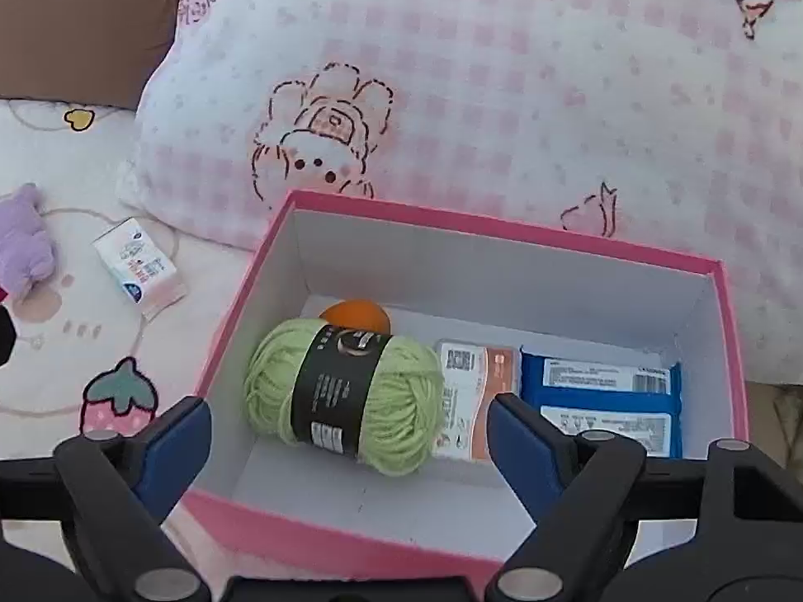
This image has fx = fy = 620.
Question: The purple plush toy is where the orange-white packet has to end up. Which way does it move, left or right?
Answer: left

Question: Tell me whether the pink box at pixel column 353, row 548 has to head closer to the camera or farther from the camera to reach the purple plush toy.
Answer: farther

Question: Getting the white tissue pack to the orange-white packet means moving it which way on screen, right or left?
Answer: right

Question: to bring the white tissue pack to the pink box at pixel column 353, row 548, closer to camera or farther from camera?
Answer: closer

